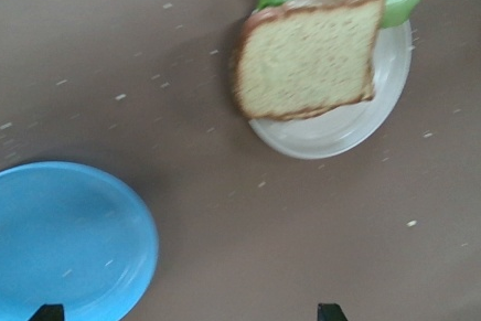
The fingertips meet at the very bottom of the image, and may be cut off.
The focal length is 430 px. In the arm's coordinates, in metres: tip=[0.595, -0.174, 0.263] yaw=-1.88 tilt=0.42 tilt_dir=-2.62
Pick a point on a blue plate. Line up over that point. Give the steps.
Blue plate: at (39, 250)
Spot straight below the gripper: (117, 122)
Offset right in the picture ≈ -0.088 m
Offset up in the picture ≈ -0.115 m
Picture right, in the arm's axes = (cos(yaw), sin(yaw)) = (cos(-1.88), sin(-1.88)) = (-0.304, -0.953)
Picture up, in the arm's axes = (-sin(yaw), cos(yaw)) = (0.953, -0.304)
Move = offset right * picture right + offset up * picture up = -0.088 * (-0.304, -0.953) + (-0.115) * (0.953, -0.304) = (-0.083, 0.119) m
New position = tip + move = (0.595, -0.174) + (-0.083, 0.119) = (0.512, -0.055) m
Length of the move = sqrt((-0.083)^2 + 0.119^2) = 0.145 m
Already lined up (within 0.02 m)? 0.145 >= 0.02, so no
